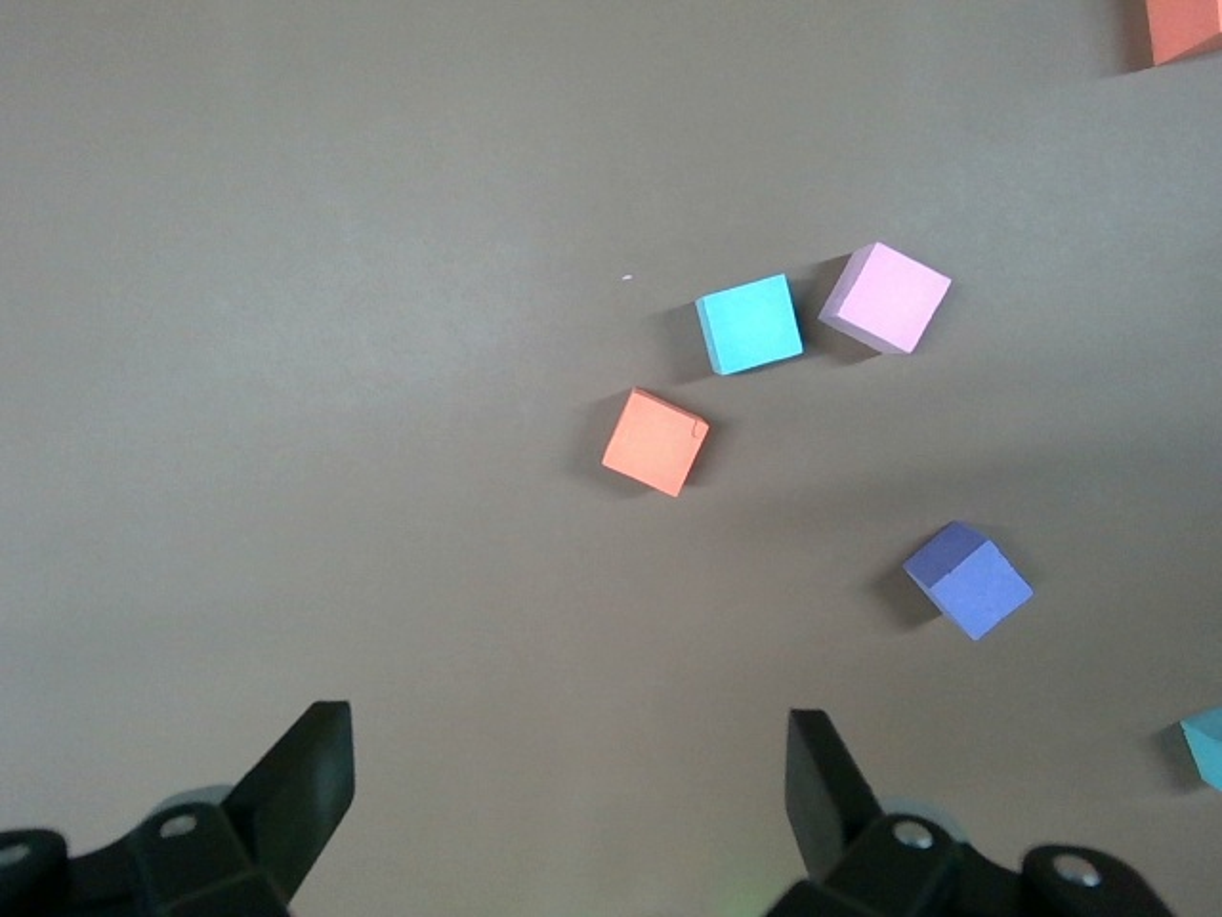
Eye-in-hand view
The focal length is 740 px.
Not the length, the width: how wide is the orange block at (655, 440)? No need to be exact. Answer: 63 mm
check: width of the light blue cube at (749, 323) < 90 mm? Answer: yes
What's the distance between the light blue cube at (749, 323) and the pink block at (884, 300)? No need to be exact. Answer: 99 mm
